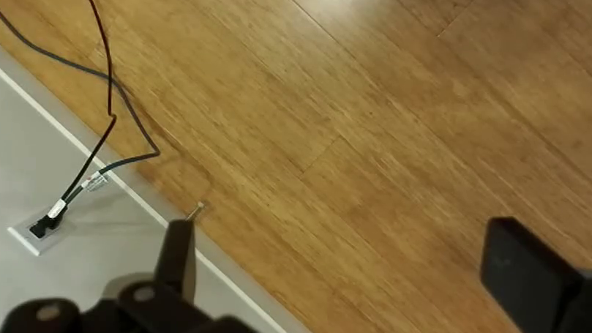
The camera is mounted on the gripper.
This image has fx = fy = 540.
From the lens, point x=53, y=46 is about 123.1 cm away.
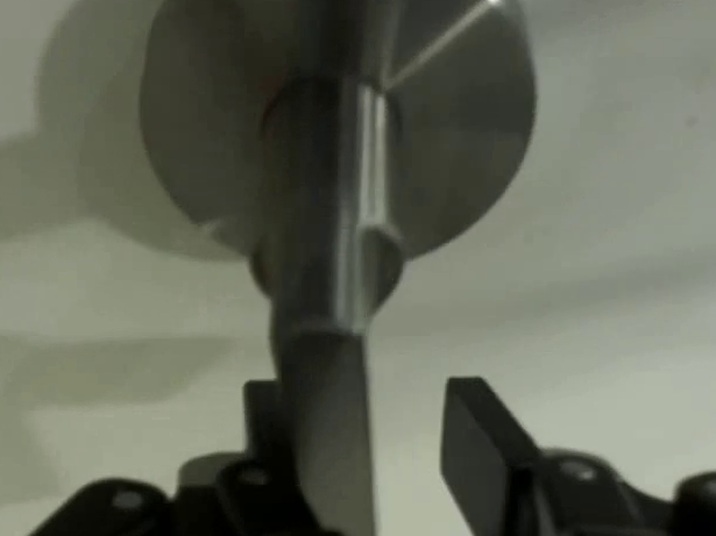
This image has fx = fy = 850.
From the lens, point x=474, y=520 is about 15.3 cm away.
